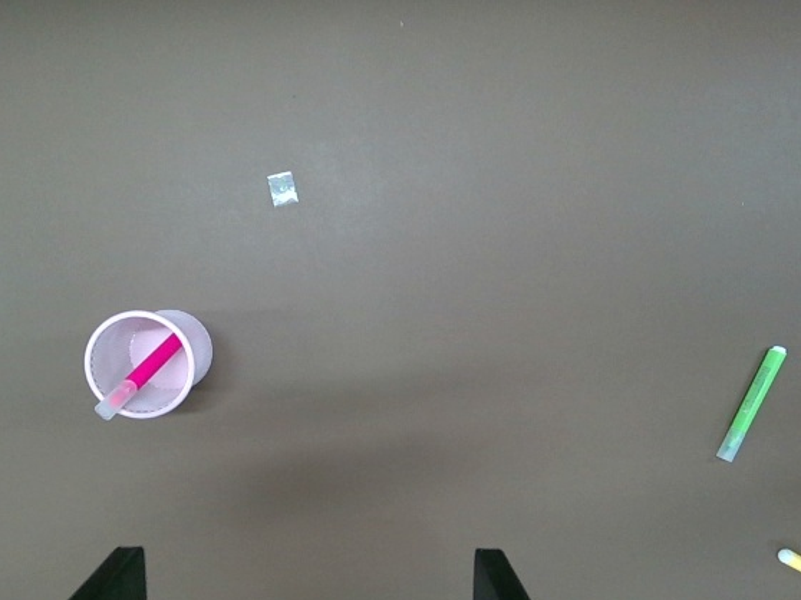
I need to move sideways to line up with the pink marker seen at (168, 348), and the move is 15.1 cm left.
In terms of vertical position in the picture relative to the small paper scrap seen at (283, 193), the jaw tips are further down.
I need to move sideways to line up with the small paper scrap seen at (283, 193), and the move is 5.2 cm left.
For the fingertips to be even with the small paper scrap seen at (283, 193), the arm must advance 38.7 cm.
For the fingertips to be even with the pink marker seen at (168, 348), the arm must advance 33.9 cm.
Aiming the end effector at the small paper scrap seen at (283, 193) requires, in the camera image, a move up.
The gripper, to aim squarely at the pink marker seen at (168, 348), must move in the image up.
